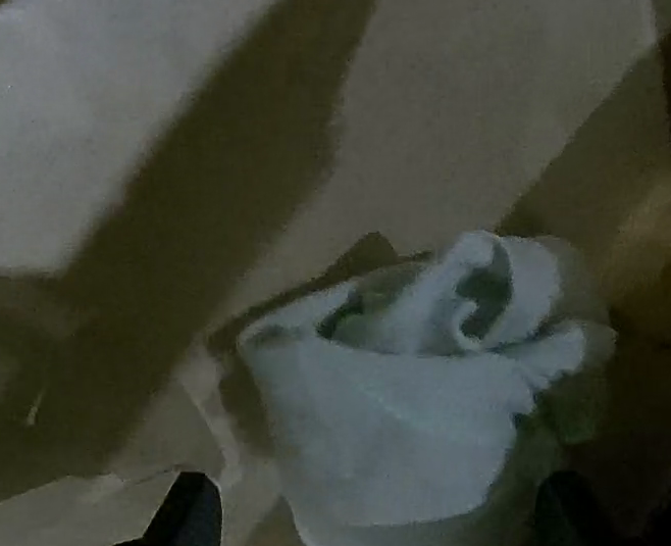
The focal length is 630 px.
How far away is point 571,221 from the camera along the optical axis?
14.8cm

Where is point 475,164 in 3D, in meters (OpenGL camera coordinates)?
(0.025, 0.020, -0.111)

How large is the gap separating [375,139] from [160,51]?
0.039 meters

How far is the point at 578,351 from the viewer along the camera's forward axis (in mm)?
113

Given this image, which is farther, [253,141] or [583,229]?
[583,229]

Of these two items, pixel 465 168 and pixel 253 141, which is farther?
pixel 465 168

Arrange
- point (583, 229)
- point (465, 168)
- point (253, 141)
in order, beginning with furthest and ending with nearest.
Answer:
point (583, 229) → point (465, 168) → point (253, 141)

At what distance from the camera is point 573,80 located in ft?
0.373

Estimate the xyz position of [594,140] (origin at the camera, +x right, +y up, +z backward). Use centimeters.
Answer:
(5.8, 3.1, -13.1)

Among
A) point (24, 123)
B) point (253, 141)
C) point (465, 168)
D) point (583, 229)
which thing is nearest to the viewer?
point (24, 123)

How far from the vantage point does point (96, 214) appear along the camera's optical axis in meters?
0.072

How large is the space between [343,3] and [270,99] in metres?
0.015

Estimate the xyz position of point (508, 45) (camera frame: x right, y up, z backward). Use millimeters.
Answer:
(28, 38, -98)

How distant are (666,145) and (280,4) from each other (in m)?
0.136

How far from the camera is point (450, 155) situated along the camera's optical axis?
0.348 ft

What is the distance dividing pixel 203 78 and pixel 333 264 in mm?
43

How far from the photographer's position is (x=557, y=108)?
0.117m

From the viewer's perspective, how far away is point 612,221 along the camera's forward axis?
165 mm

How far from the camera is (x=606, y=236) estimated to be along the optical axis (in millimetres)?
170

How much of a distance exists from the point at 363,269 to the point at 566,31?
0.189 ft

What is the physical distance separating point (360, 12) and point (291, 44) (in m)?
0.011

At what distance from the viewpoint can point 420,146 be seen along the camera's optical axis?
10.0 centimetres

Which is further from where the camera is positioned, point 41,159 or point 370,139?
point 370,139
